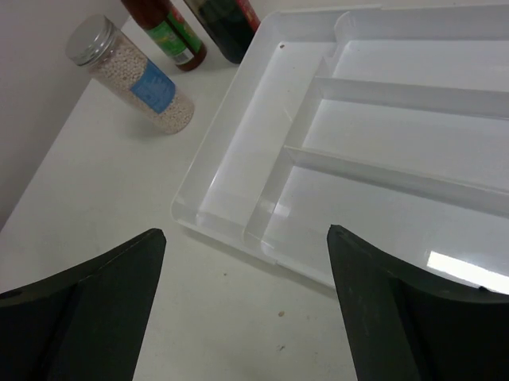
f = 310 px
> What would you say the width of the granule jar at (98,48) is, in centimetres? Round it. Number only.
5
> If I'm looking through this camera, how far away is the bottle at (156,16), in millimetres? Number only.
387
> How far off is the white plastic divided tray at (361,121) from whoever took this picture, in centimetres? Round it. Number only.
31
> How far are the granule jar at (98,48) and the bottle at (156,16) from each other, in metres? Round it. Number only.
0.12
